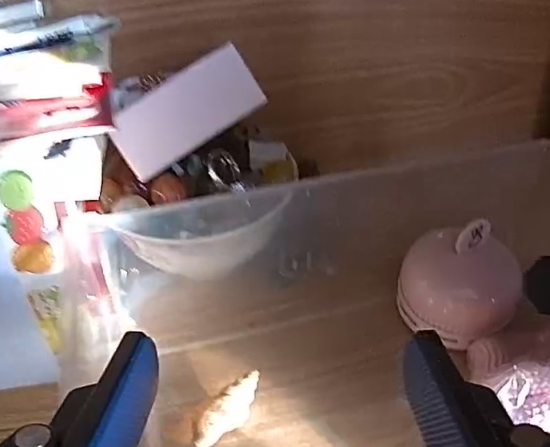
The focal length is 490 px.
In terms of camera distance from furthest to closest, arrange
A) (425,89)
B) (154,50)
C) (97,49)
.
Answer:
(425,89) → (154,50) → (97,49)

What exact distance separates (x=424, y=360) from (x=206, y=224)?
0.436ft

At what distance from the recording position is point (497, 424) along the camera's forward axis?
77 millimetres

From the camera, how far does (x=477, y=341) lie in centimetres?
20.9

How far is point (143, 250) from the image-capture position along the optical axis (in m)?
0.21

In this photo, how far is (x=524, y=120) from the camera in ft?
1.25

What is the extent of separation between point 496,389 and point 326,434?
96 millimetres

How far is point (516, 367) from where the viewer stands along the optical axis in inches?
4.64

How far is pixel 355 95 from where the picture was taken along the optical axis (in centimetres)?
32.1

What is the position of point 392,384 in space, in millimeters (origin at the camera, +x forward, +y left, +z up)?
(213, -54, -74)

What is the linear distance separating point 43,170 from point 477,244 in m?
0.19

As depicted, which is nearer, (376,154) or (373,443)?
(373,443)

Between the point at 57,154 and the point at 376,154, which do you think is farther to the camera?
the point at 376,154

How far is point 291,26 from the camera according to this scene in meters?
0.28

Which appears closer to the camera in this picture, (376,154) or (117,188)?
(117,188)

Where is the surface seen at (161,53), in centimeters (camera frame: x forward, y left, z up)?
(26.7, 6.6, 9.8)

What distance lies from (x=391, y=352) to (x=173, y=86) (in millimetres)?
161

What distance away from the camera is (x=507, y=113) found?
0.37m

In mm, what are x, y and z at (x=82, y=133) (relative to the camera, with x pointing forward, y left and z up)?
(178, 74, 35)

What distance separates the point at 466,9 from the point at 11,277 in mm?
322

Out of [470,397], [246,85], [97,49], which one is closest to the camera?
[470,397]

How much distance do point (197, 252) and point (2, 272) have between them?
0.09 metres

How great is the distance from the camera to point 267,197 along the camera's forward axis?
21.2 cm
